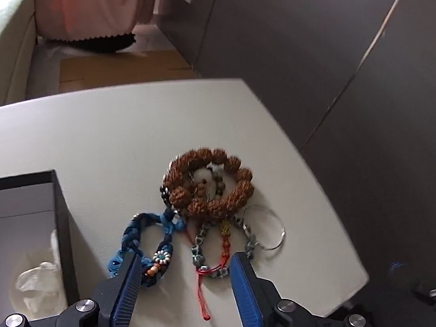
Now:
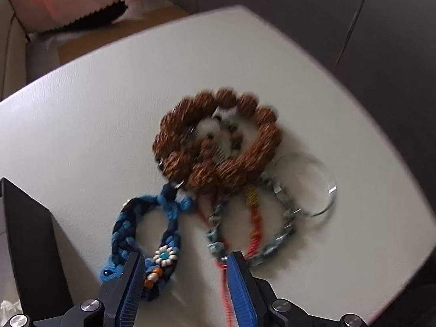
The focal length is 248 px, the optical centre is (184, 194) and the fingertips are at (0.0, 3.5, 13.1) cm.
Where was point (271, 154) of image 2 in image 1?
[244, 202]
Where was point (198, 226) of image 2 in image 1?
[184, 242]
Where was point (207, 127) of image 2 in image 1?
[203, 174]
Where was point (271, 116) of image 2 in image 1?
[249, 175]
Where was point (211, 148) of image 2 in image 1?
[203, 189]
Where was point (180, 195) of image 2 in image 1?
[176, 218]
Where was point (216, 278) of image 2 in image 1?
[194, 280]
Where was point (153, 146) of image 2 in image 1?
[165, 179]
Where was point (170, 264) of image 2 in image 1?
[165, 263]
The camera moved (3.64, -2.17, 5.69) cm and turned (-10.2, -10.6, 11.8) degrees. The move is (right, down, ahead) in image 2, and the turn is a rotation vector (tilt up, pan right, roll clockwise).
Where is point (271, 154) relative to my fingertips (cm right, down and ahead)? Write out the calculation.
In image 1: (244, 202)
Lens distortion: too large to triangulate
Depth by eye ≈ 16.0 cm
Right of the camera ≈ 5.9 cm
Down from the camera ≈ -2.7 cm
Offset = (right, down, depth) - fingertips = (5.9, -2.7, 16.0) - (0.0, 3.5, 13.1) = (5.9, -6.2, 2.9) cm
Is that point where the fingertips would close? no
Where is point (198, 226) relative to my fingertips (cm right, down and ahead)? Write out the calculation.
In image 1: (184, 242)
Lens distortion: small
With the camera's turn undone = (184, 242) rotated by (10.2, 10.6, -11.8) degrees = (235, 192)
Disparity in x = 235 - 198 = 37 px
Pixels from centre = 235 - 184 = 51 px
Depth = (focal length · move right - pixels from centre · move ahead) / disparity = (248 · 3.64 - 51 · 5.69) / 37 = (902.72 - 290.19) / 37 = 612.53 / 37 = 16.6 cm
Right of the camera = (x - centre x) · depth / focal length = (198 - 184) · 16.6 / 248 = 0.9 cm
Down from the camera = (y - centre y) · depth / focal length = (226 - 194) · 16.6 / 248 = 2.1 cm
Offset = (right, down, depth) - fingertips = (0.9, 2.1, 16.6) - (0.0, 3.5, 13.1) = (0.9, -1.4, 3.5) cm
Is that point where the fingertips would close? no
